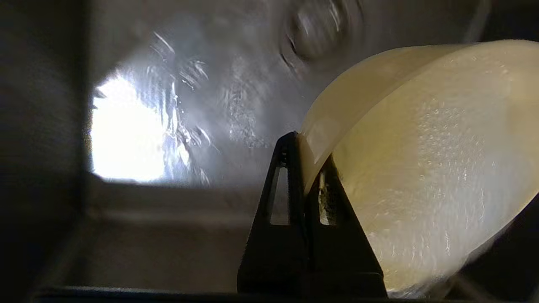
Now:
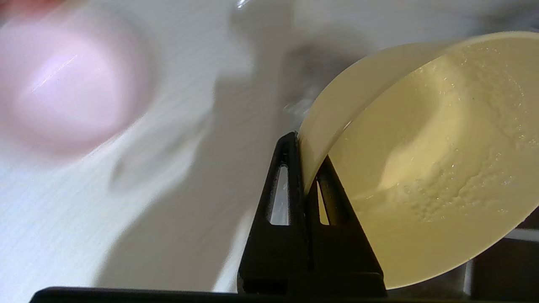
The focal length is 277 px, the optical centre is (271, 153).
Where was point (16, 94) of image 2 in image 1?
out of view
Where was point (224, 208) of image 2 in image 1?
out of view
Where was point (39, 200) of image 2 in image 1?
out of view
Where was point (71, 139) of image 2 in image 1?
out of view
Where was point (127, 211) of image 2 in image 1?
out of view
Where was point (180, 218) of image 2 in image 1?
out of view
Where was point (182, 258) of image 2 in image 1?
out of view
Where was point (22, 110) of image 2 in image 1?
out of view
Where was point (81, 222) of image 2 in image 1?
out of view
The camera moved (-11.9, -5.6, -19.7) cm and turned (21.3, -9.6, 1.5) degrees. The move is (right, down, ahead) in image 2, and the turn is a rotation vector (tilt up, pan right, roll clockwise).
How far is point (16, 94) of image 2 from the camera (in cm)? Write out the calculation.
Same point in image 1: out of view, so can't triangulate
Estimated depth ≈ 26.5 cm
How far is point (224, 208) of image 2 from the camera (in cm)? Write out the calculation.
Same point in image 1: out of view, so can't triangulate
Estimated depth ≈ 30.0 cm
